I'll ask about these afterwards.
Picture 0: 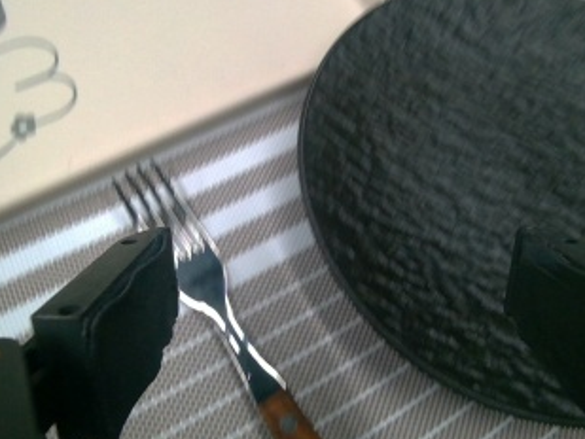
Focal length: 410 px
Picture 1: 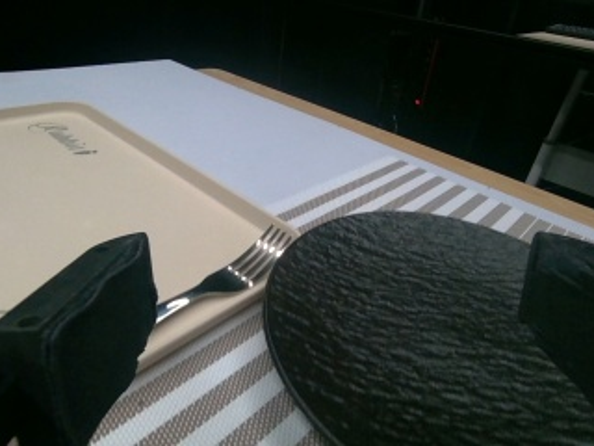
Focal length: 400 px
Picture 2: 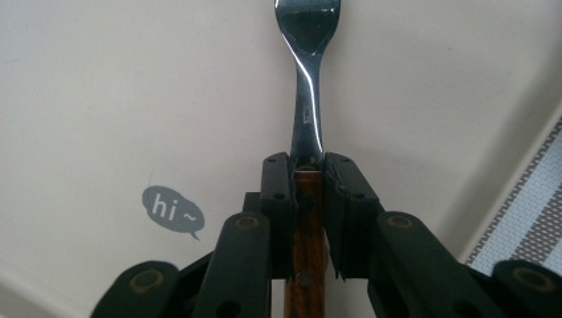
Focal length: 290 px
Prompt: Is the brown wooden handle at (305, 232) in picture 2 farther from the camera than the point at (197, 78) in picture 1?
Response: no

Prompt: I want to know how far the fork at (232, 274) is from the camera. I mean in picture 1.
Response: 250 mm

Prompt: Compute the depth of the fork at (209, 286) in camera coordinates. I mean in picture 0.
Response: 172 mm

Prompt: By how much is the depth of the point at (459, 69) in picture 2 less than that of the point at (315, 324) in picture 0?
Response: 59 mm

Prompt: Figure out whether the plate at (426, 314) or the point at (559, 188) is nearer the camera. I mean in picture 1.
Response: the plate at (426, 314)

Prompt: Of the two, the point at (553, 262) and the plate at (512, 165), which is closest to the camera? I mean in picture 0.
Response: the point at (553, 262)

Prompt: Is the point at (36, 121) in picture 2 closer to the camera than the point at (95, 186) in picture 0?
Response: yes

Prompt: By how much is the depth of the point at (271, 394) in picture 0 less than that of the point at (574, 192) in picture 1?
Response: 1330 mm

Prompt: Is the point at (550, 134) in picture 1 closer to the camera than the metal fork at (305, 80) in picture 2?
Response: no

